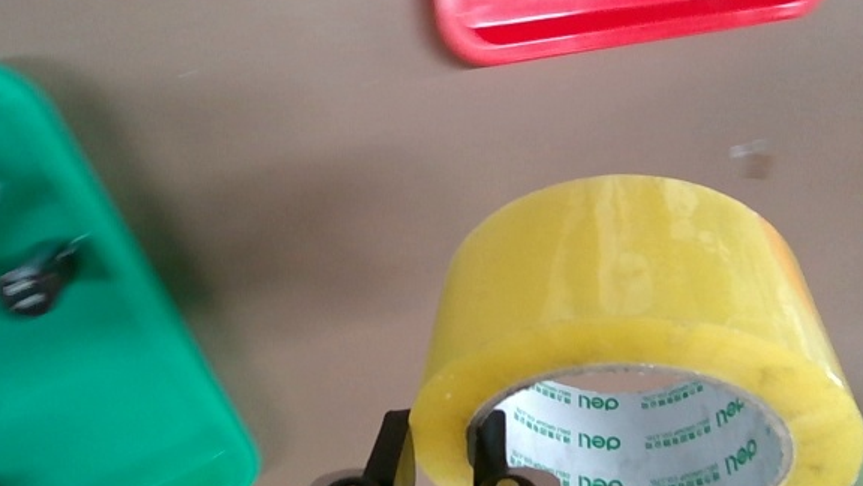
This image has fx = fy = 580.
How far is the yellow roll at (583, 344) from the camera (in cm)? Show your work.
True span ≈ 9.1 cm
Endpoints: (436, 322), (845, 384)
Span in pixels = √((845 - 436)² + (384 - 322)²) = 414 px
Distance = focal length × true span / span in pixels = 580 × 9.1 / 414 = 12.7 cm
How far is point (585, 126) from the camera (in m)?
0.46
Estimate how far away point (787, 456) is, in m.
0.14
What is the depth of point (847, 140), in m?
0.57
